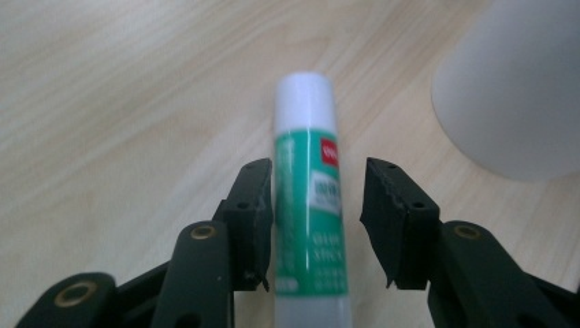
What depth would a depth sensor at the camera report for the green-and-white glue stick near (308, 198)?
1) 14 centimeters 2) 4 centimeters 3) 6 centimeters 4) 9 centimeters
4)
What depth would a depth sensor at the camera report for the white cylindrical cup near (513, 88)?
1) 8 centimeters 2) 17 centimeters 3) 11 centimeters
3)
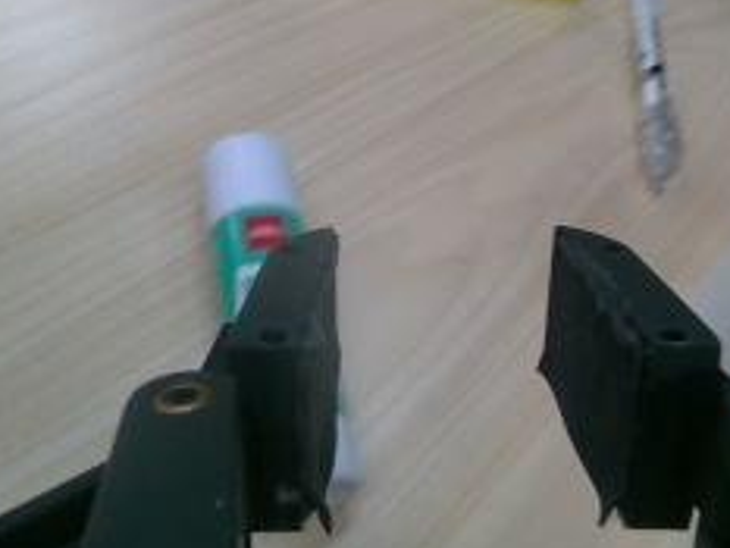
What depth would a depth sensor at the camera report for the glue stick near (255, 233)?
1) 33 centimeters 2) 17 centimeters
2)
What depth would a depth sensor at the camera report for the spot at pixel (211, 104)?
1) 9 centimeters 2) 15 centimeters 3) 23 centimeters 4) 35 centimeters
3)
